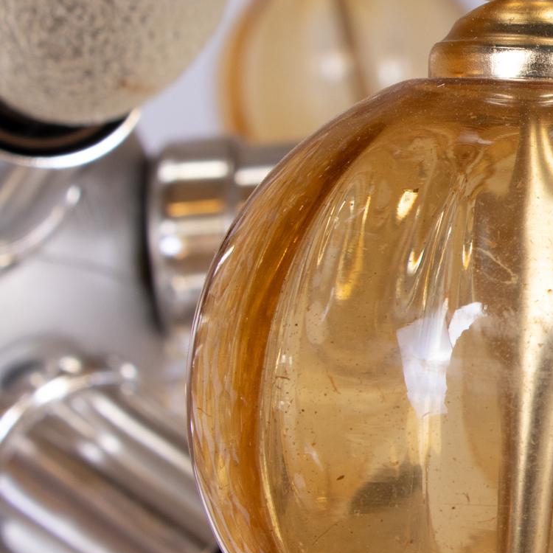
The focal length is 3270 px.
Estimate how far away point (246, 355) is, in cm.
36.4
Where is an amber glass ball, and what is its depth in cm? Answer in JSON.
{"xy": [516, 392], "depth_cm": 35.2}
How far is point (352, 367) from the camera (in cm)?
35.5
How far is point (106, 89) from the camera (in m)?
0.45
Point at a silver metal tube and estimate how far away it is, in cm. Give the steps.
Pixel: (195, 217)
Opposite edges: (160, 321), (227, 134)
Size in pixels = sqrt((227 - 160)^2 + (321 - 134)^2) = 199 px
Actual size: about 3.2 cm
Depth = focal length * actual size / size in pixels = 3270 * 3.2 / 199 = 52.6 cm
